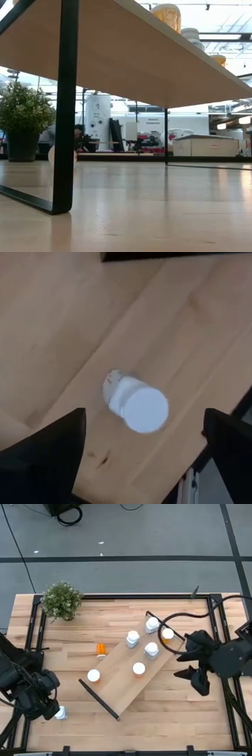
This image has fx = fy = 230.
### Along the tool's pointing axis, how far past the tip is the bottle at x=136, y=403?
6.9 centimetres.

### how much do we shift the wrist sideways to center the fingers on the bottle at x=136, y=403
0.3 centimetres to the left.

